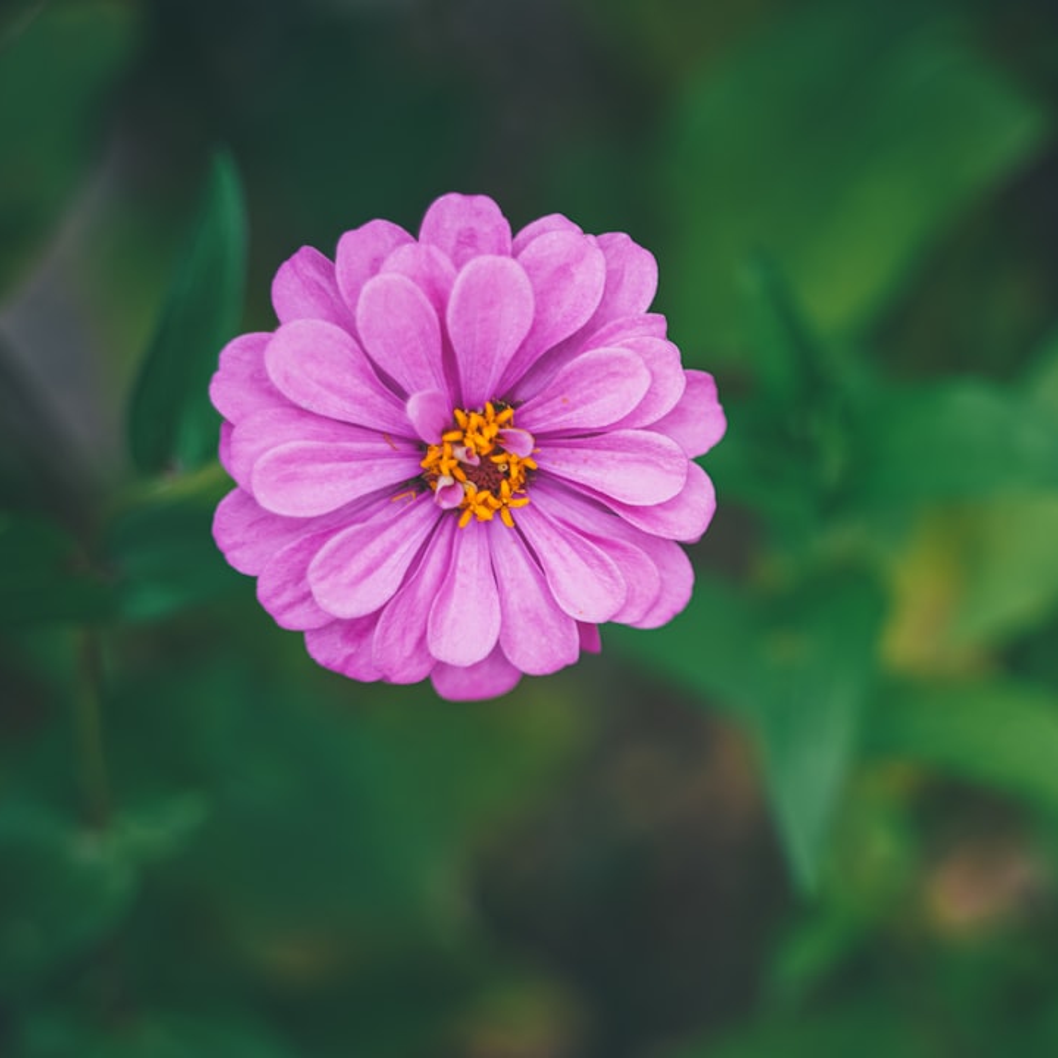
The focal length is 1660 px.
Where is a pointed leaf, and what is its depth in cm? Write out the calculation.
Position in the image: (193, 332)
Opposite edges: (160, 468), (231, 157)
Apparent span = √((231 − 160)² + (468 − 157)²) = 319 px
Real span ≈ 4.8 cm
Distance from the camera = focal length × real span / apparent span = 1660 × 4.8 / 319 = 25.0 cm
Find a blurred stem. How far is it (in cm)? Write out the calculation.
Position in the image: (91, 729)
Opposite edges: (85, 626), (97, 826)
Apparent span = √((97 − 85)² + (826 − 626)²) = 200 px
Real span ≈ 3.4 cm
Distance from the camera = focal length × real span / apparent span = 1660 × 3.4 / 200 = 28.2 cm
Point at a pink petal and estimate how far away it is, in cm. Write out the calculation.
Position in the image: (326, 454)
Opposite edges: (227, 447), (418, 459)
Apparent span = √((418 − 227)² + (459 − 447)²) = 191 px
Real span ≈ 2.5 cm
Distance from the camera = focal length × real span / apparent span = 1660 × 2.5 / 191 = 21.7 cm
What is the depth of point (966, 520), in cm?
34.3
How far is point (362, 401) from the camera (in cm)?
21.6
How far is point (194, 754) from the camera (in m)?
0.301
